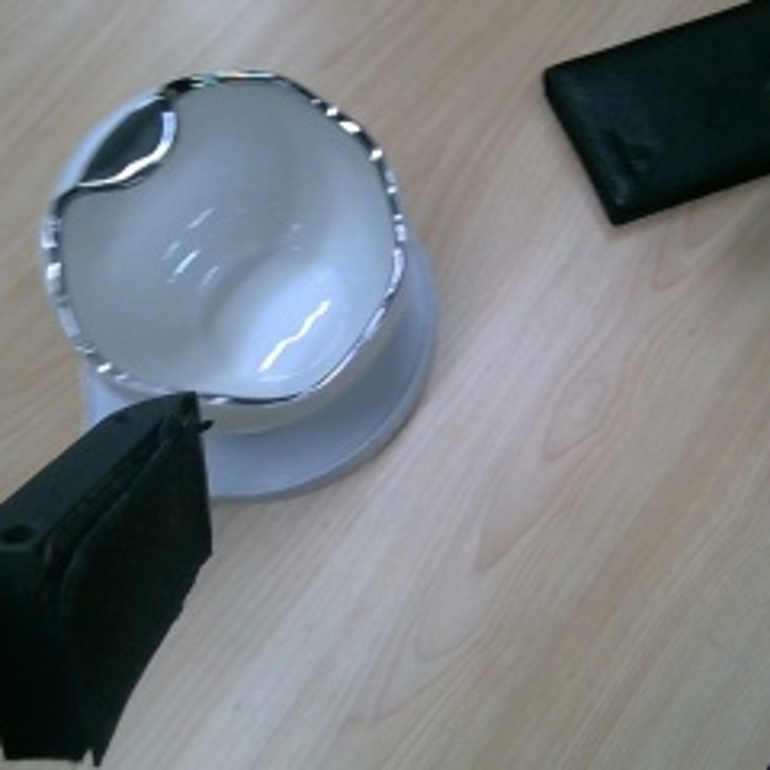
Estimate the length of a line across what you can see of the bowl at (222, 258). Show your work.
Physical size ≈ 12.1 cm
Edges: (66, 174), (396, 317)
Size in pixels = √((396 - 66)² + (317 - 174)²) = 360 px
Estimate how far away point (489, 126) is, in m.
0.37
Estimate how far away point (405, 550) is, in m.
0.29
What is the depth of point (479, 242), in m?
0.34
